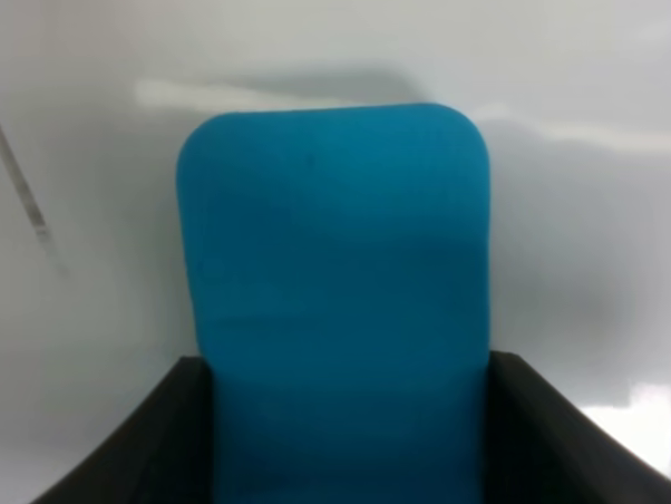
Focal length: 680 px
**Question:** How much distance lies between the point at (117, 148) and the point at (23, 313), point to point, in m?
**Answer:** 0.039

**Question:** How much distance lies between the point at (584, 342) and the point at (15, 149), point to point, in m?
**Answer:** 0.123

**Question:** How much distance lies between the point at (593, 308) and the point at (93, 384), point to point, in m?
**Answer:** 0.105

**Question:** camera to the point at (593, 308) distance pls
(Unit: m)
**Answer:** 0.141

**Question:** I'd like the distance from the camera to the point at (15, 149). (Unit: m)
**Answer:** 0.137

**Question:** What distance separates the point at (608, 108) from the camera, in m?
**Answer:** 0.137

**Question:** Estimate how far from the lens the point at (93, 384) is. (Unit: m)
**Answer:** 0.142

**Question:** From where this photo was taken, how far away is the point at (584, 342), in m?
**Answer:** 0.142

